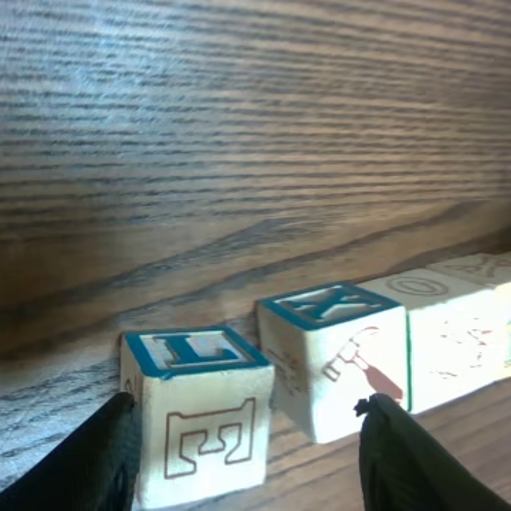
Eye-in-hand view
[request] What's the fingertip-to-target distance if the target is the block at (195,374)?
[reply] The gap is 14 mm.
